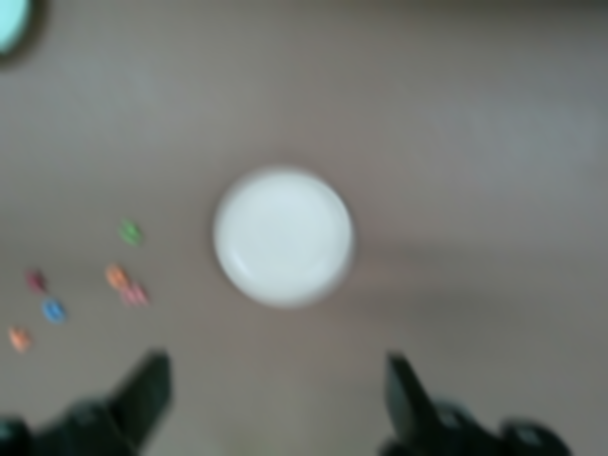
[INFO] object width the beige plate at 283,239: 20.0 cm
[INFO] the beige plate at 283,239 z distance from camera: 55.5 cm
